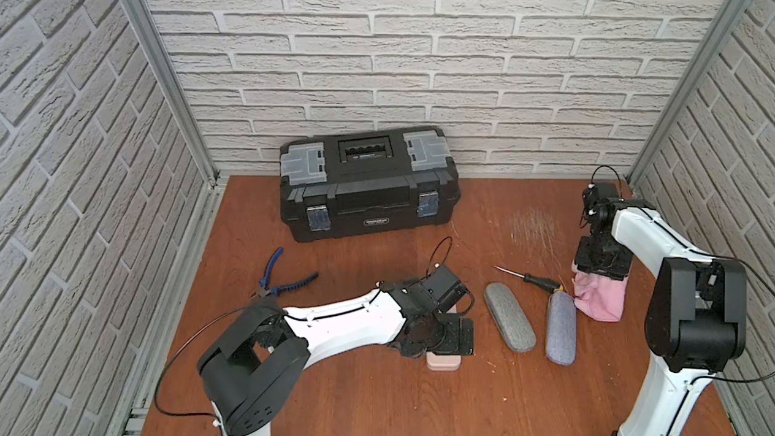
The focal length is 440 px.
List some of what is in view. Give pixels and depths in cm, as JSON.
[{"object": "black plastic toolbox", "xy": [365, 183], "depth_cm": 97.4}]
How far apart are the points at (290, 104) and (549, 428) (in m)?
0.91
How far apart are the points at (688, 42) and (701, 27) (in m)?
0.04
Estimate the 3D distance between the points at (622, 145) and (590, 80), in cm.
24.5
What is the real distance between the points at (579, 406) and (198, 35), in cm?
109.3
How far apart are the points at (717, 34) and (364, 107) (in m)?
0.78
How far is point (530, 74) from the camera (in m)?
1.04
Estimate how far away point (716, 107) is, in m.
0.96
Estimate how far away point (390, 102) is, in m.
1.09
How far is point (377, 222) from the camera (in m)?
1.06
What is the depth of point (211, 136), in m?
1.18
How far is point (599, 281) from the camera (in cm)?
92.9
